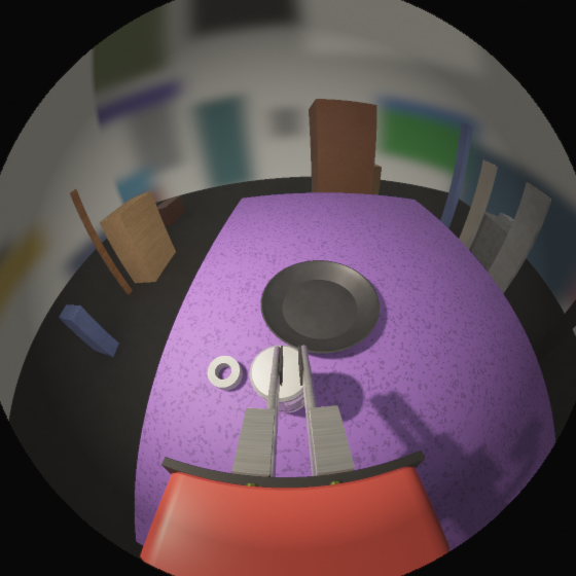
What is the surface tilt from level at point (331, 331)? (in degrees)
About 1°.
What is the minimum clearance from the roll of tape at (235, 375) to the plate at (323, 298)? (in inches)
About 3.3 in.
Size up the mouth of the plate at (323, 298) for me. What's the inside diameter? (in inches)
About 9.5 in.
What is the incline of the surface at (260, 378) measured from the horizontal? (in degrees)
About 0°.
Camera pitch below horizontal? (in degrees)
About 46°.
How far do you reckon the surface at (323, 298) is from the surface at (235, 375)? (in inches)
About 9.6 in.
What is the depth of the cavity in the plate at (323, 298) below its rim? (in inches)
About 1.1 in.
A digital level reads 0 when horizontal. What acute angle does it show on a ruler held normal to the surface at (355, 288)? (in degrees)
About 59°.
